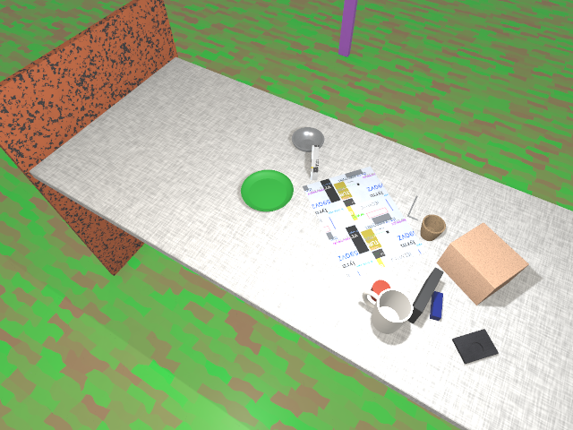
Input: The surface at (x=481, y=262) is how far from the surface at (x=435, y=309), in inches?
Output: 5.4 inches.
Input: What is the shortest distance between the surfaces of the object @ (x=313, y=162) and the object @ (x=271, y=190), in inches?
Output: 2.2 inches.
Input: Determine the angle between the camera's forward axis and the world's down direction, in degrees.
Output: 34 deg.
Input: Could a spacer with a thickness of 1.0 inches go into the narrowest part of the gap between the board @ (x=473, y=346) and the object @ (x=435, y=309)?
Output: Yes.
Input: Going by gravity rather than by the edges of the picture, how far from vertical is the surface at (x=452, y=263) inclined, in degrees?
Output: 0 deg.
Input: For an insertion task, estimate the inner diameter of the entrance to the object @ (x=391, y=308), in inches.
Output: 2.5 inches.
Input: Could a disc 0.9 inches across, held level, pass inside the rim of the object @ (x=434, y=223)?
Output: Yes.
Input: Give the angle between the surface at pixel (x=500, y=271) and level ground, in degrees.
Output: 0 deg.
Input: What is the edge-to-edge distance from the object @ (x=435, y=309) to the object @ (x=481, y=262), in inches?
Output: 2.1 inches.
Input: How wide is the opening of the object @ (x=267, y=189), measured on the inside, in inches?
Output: 5.5 inches.
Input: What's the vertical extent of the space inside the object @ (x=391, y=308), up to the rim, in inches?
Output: 3.2 inches.
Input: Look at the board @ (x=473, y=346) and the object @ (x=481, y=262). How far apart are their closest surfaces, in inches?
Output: 2.1 inches.
